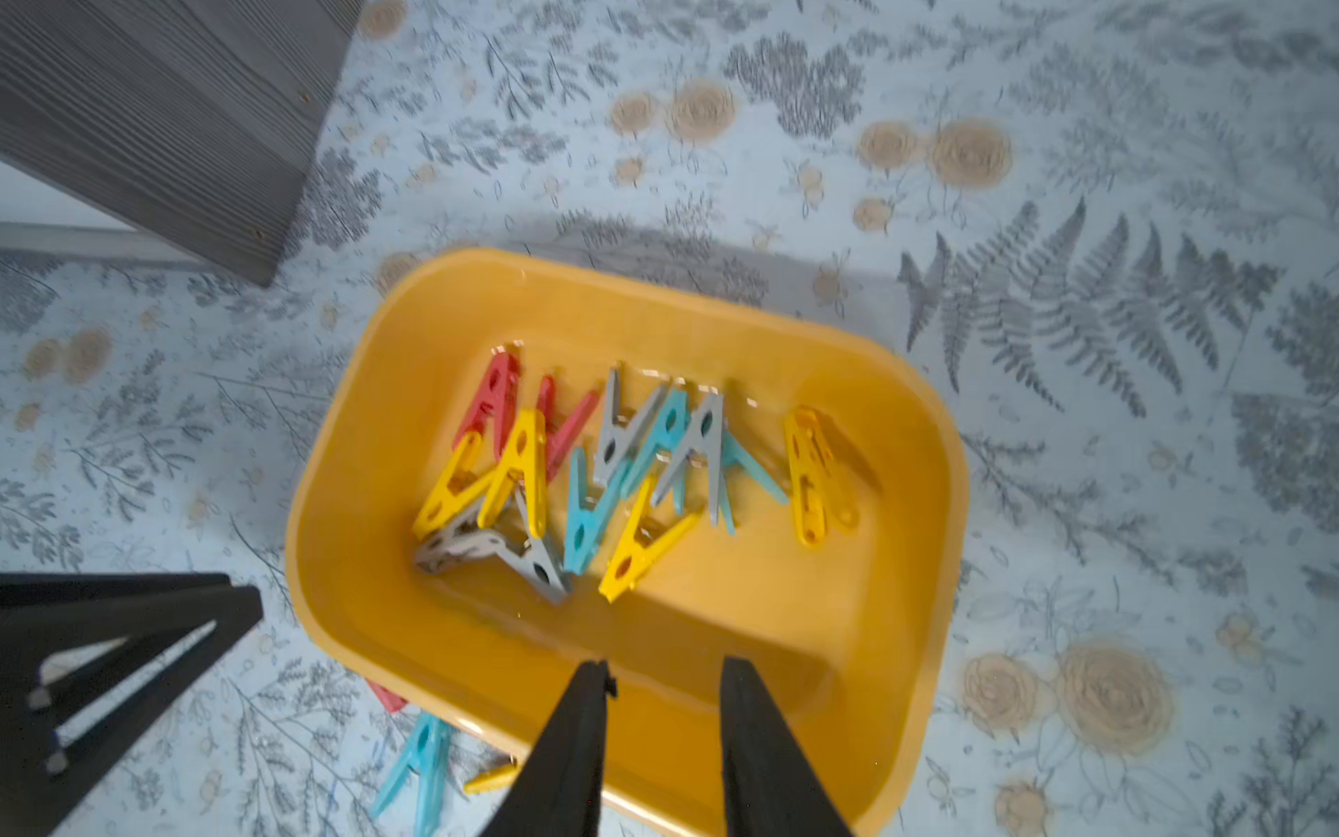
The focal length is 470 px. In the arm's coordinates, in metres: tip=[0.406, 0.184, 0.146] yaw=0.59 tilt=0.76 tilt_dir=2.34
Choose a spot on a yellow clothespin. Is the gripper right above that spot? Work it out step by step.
Yellow clothespin: at (807, 479)
Going straight down, the gripper lands at: (711, 619)
Offset right in the picture ≈ 0.047 m
Offset up in the picture ≈ 0.059 m
Picture right, in the arm's axes = (cos(yaw), sin(yaw)) = (cos(0.59), sin(0.59)) = (0.831, 0.556)
Picture up, in the arm's axes = (-sin(yaw), cos(yaw)) = (-0.556, 0.831)
Move = offset right · picture right + offset up · picture up = 0.047 · (0.831, 0.556) + 0.059 · (-0.556, 0.831) = (0.006, 0.075) m
Target = tip + move = (0.406, 0.184) + (0.006, 0.075) = (0.412, 0.259) m
Length of the move = √(0.006² + 0.075²) = 0.075 m
Lined up (within 0.02 m)? 0.075 ≥ 0.02, so no
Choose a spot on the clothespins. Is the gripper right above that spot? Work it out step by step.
Clothespins: at (580, 479)
Going straight down, the gripper lands at: (711, 619)
Offset right in the picture ≈ -0.063 m
Offset up in the picture ≈ 0.061 m
Picture right, in the arm's axes = (cos(yaw), sin(yaw)) = (cos(0.59), sin(0.59)) = (0.831, 0.556)
Picture up, in the arm's axes = (-sin(yaw), cos(yaw)) = (-0.556, 0.831)
Move = offset right · picture right + offset up · picture up = -0.063 · (0.831, 0.556) + 0.061 · (-0.556, 0.831) = (-0.086, 0.016) m
Target = tip + move = (0.406, 0.184) + (-0.086, 0.016) = (0.320, 0.200) m
Length of the move = √((-0.086)² + 0.016²) = 0.087 m
Lined up (within 0.02 m)? 0.087 ≥ 0.02, so no
